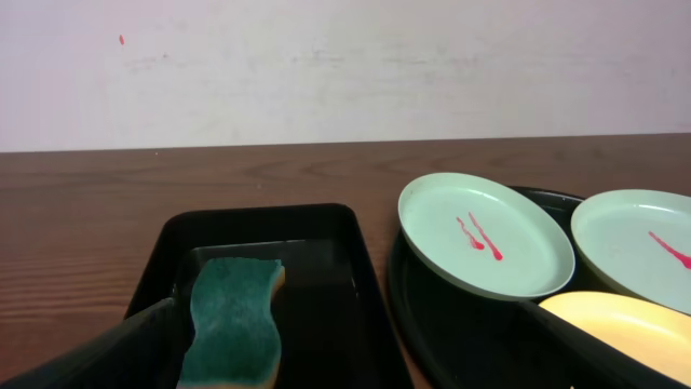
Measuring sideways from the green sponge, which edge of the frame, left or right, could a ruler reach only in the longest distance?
right
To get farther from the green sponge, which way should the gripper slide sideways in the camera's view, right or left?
right
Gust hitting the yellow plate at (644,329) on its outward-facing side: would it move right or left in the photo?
left
